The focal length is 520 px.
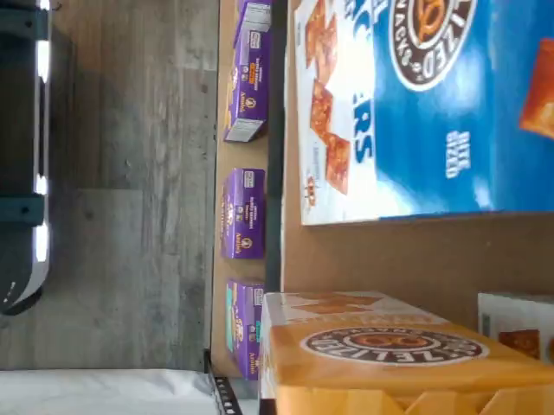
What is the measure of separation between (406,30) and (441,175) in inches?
2.35

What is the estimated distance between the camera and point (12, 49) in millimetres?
676

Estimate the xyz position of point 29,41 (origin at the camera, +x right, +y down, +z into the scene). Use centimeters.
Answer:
(-32.6, -22.4, 67.2)

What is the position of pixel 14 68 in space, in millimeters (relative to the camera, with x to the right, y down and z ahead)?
(-348, -191, 677)

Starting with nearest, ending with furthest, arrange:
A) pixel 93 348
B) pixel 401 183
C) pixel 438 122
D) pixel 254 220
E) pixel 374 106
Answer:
pixel 438 122 → pixel 401 183 → pixel 374 106 → pixel 254 220 → pixel 93 348

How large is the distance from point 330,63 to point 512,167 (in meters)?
0.152

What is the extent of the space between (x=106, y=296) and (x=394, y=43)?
919 millimetres

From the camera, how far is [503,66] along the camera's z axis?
0.135 m

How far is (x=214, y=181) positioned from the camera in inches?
39.86

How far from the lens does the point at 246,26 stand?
35.18 inches

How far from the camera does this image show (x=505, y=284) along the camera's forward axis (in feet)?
1.209

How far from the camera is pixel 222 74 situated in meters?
1.004

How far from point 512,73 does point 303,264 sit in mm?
222

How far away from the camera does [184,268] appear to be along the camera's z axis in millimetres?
1036

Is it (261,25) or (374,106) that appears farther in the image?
(261,25)

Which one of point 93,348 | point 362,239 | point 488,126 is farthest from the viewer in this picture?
point 93,348

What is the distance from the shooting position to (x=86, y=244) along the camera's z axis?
1.000 meters

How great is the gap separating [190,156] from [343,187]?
83.2cm

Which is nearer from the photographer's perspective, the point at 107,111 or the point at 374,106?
the point at 374,106

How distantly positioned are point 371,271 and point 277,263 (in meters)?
0.065

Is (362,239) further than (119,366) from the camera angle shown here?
No

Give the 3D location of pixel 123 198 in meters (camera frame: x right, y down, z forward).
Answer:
(-0.314, -0.036, 1.019)

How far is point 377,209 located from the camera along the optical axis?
8.30 inches
